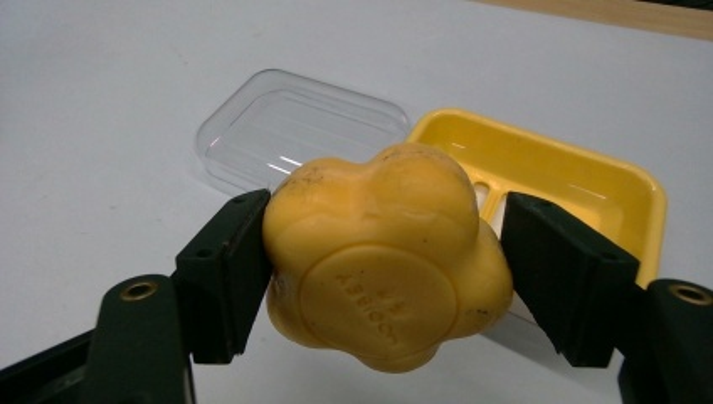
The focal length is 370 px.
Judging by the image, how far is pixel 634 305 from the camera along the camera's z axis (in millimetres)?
67

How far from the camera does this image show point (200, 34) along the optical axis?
348 millimetres

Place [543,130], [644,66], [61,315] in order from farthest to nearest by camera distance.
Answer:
[644,66] > [543,130] > [61,315]

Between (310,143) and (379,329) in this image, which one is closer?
(379,329)

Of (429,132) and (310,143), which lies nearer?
(429,132)

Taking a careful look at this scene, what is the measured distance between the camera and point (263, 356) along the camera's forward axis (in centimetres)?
17.9

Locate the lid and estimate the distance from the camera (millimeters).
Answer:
(298,127), 268 millimeters

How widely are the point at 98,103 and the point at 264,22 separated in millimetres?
164

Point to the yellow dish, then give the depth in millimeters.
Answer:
(579, 179), 199 millimeters

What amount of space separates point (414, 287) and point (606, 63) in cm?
31.0

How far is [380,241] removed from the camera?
0.073 m

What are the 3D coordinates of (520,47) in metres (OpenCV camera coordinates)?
(0.138, -0.129, 0.305)

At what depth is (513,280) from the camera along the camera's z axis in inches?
3.55

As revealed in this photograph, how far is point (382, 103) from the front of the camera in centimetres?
27.6

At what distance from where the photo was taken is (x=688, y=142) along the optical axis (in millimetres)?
239

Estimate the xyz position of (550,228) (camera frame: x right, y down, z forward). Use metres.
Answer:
(0.041, 0.006, 0.077)

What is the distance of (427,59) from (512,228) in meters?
0.247

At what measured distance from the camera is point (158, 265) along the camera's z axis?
0.211 m

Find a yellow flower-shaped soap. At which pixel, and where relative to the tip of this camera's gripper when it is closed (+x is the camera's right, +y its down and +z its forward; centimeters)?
[387,256], offset (-0.2, 0.5, -3.8)

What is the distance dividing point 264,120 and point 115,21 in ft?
0.785
